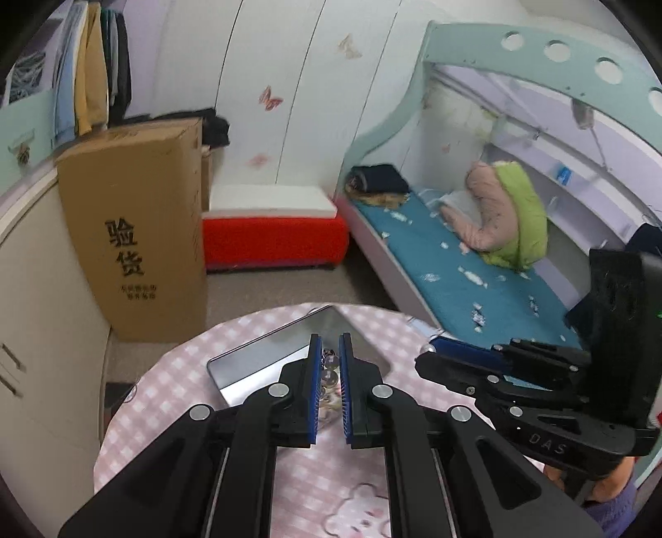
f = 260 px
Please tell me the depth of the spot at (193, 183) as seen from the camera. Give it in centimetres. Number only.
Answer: 67.9
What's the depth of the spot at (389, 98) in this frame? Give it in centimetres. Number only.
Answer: 120.5
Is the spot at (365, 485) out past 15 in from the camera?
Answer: no
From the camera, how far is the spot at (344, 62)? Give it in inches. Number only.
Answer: 39.1
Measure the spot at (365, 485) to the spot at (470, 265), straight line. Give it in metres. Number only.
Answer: 1.210
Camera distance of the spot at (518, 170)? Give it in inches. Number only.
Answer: 45.3
